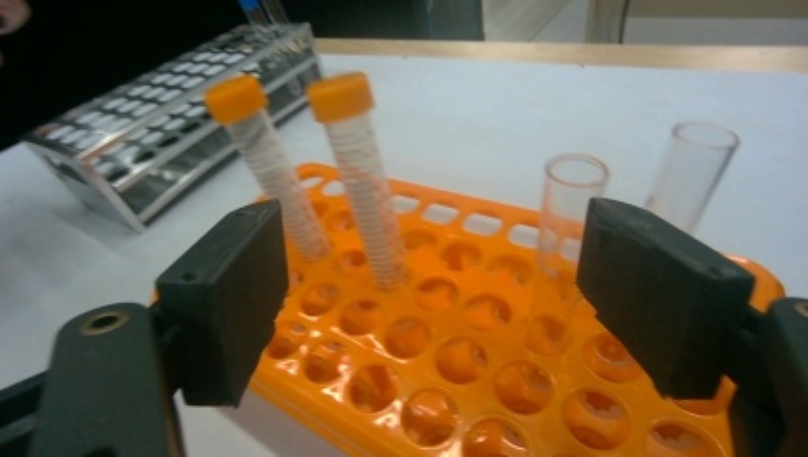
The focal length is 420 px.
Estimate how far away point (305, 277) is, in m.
0.189
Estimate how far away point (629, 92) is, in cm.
34.2
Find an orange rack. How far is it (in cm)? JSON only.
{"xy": [403, 366], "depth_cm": 14.6}
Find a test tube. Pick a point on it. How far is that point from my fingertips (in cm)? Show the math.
Where the fingertips would meet: pixel (436, 252), depth ≈ 11.2 cm
Test tube: pixel (237, 99), depth ≈ 15.0 cm
Ahead = object depth − fingertip depth = 15.0 − 11.2 = 3.8 cm
Right of the fingertips ≈ -6.9 cm
Down from the fingertips ≈ -5.3 cm
Distance = √(ahead² + right² + down²) = √(3.8² + (-6.9)² + (-5.3)²) = 9.5 cm
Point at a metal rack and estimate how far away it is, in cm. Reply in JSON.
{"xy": [130, 147], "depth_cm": 32.8}
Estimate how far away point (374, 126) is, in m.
0.382
